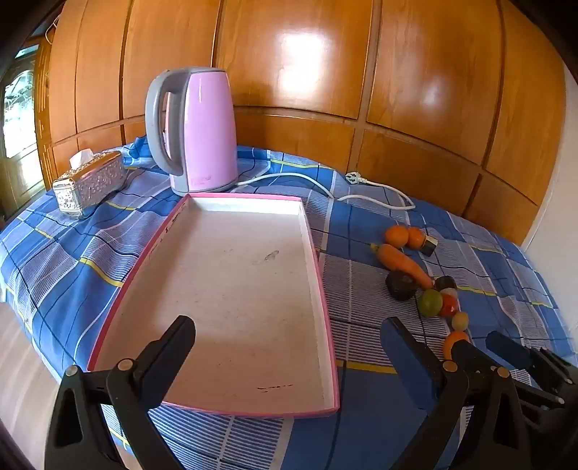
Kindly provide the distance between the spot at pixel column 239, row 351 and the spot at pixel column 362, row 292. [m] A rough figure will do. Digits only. 0.15
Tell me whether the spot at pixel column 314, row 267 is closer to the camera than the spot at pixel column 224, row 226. Yes
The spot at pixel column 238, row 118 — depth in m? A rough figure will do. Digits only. 0.48
